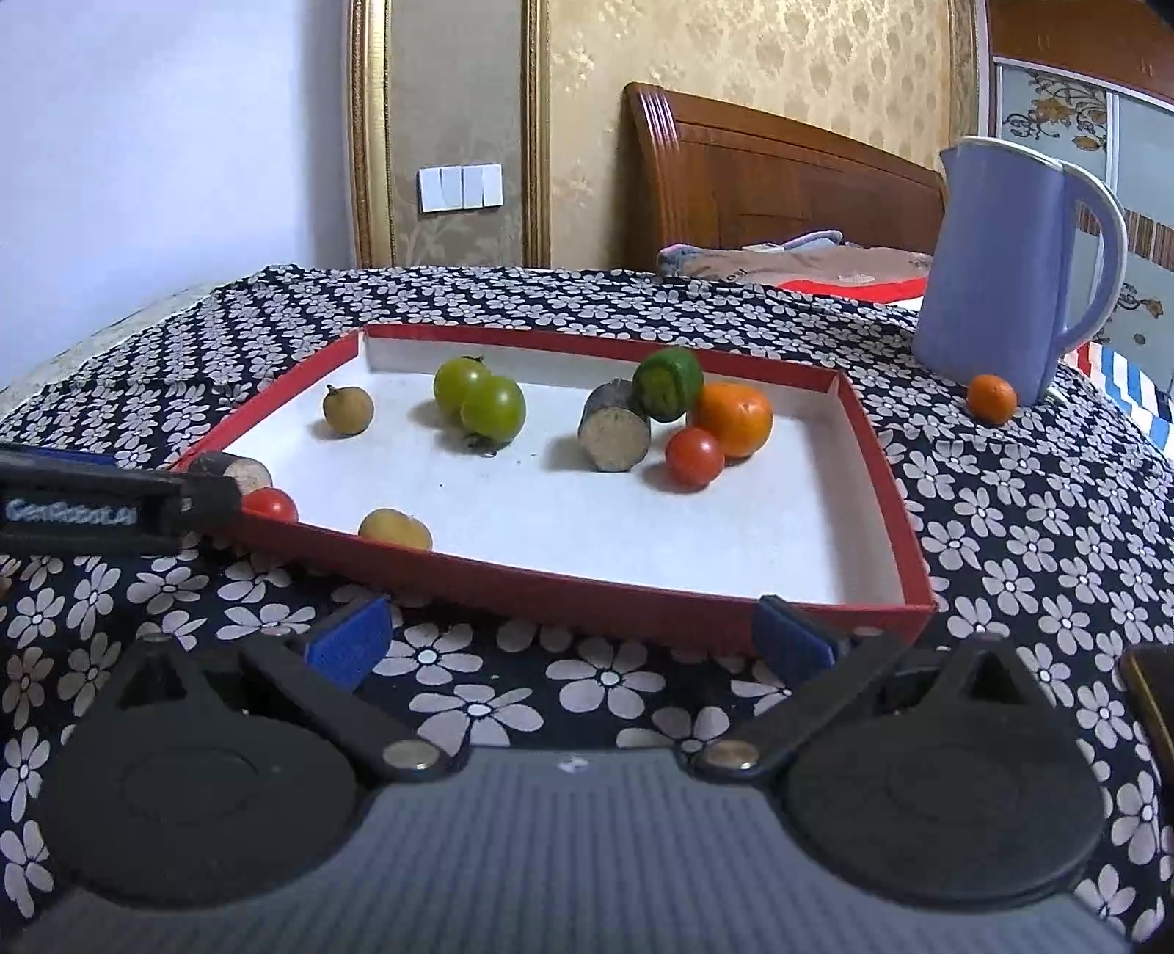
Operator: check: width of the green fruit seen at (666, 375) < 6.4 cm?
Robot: Yes.
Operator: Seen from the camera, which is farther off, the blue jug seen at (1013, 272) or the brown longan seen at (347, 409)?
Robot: The blue jug, by depth.
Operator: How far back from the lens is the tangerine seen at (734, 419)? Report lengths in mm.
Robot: Around 256 mm.
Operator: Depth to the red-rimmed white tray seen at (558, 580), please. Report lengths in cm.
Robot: Approximately 16.1 cm.
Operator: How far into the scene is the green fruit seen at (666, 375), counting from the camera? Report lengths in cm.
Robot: Around 24.7 cm.
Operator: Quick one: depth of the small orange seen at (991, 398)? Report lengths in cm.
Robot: The camera is 32.2 cm from the small orange seen at (991, 398).
